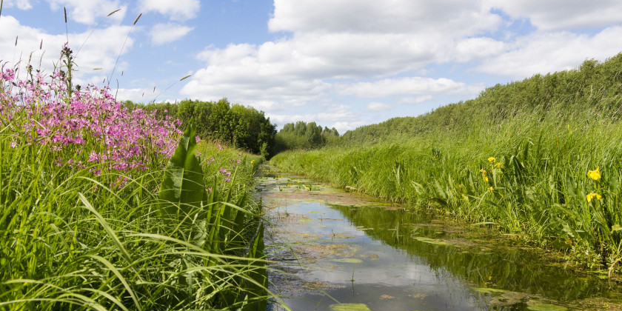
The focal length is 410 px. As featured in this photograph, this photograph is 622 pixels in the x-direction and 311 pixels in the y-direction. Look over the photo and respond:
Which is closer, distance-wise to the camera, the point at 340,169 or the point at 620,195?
the point at 620,195

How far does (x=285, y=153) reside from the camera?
27992 millimetres

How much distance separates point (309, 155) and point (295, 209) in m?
10.8

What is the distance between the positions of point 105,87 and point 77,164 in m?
0.67

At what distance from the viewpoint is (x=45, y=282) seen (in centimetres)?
106

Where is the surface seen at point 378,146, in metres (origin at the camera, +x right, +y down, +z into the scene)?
(1.50, -0.20, 9.19)

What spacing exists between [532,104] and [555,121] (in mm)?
18163

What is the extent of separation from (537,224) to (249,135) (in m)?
31.2

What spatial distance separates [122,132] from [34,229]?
52.5 inches

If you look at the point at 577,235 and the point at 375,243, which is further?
the point at 375,243

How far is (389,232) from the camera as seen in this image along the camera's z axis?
4.38 m

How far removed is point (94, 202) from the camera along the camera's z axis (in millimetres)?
1725

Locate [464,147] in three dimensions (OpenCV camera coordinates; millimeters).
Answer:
(2106, -103, 5718)

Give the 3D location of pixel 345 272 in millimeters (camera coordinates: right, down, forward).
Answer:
(252, 866, 3016)

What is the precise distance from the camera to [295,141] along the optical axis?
1837 inches

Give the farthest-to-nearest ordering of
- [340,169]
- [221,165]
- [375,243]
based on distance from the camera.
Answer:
[340,169]
[221,165]
[375,243]

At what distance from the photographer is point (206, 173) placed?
4.29m

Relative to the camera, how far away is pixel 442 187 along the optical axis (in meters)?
5.55

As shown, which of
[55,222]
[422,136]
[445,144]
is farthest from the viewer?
[422,136]

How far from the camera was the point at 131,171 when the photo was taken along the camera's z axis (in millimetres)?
2273

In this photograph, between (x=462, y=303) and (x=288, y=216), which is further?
(x=288, y=216)

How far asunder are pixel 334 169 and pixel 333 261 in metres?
7.51

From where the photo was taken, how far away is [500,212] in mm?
4227
